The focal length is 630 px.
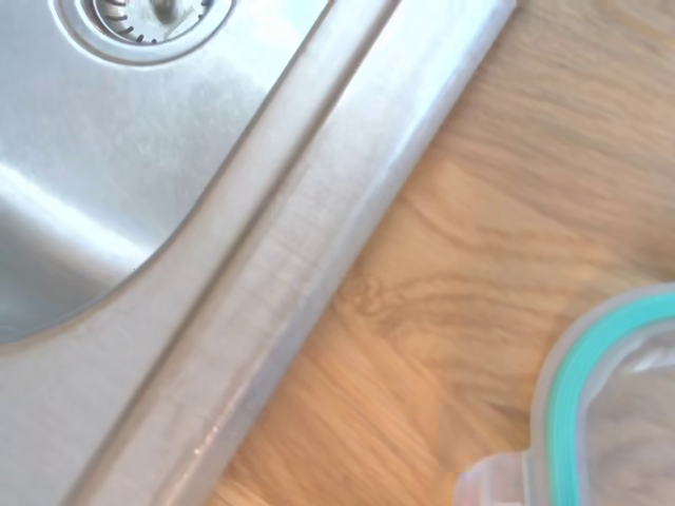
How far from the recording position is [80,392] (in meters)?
0.161

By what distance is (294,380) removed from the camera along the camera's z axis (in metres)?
0.165

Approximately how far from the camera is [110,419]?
0.159 metres

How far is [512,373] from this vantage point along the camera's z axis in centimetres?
16.2

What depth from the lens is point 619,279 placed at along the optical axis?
0.533ft

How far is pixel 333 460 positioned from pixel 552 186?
0.298 ft

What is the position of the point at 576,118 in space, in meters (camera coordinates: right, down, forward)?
(0.061, -0.037, 0.169)

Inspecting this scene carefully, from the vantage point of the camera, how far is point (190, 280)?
0.161 metres

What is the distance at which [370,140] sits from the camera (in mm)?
161

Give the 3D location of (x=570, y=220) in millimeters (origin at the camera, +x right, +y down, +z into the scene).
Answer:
(58, -9, 165)

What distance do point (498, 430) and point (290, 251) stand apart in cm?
6.9

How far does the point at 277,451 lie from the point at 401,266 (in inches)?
2.27

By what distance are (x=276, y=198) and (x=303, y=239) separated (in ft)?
0.042

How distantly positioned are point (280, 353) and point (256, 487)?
3.6cm

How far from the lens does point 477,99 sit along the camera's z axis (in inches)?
6.74

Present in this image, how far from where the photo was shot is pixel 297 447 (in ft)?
0.535

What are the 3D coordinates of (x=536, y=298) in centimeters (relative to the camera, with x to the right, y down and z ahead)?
(4.9, 1.1, 16.3)
